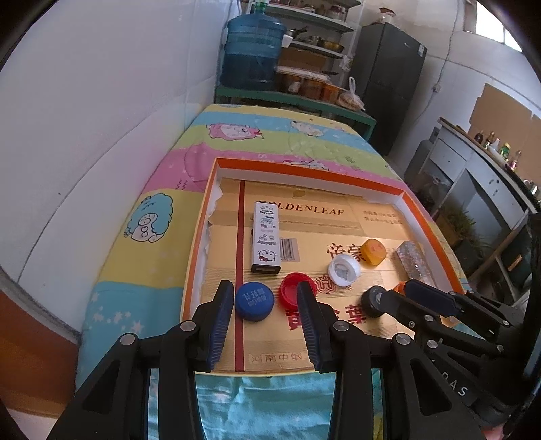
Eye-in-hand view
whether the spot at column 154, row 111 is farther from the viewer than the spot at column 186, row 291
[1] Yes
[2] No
[1] Yes
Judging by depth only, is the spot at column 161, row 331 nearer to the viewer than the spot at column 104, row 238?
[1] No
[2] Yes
[2] Yes
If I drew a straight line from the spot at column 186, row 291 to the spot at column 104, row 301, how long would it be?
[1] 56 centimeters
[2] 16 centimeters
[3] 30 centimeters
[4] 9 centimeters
[4] 9 centimeters
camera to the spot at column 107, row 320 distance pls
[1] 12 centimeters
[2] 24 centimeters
[1] 12 centimeters
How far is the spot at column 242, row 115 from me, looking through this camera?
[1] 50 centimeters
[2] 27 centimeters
[1] 50 centimeters
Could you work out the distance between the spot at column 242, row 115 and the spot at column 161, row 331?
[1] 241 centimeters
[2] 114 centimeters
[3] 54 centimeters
[3] 54 centimeters
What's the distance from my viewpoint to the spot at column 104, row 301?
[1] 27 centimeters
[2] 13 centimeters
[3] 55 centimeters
[2] 13 centimeters
